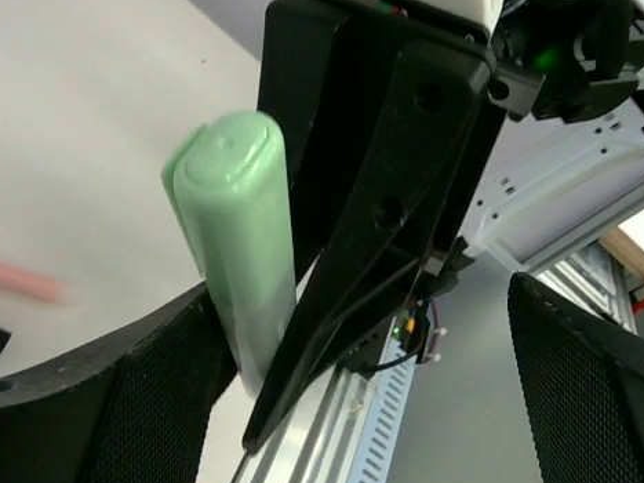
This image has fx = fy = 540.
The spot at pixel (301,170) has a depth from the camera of 0.152 metres.
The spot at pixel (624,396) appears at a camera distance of 0.080 metres.
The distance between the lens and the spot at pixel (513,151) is 0.759 metres.
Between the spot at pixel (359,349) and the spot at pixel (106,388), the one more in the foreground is the spot at pixel (106,388).
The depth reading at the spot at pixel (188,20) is 0.707 metres.
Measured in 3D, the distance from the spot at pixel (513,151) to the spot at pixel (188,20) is 0.481 metres.
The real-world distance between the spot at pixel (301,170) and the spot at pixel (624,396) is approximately 0.100 metres.
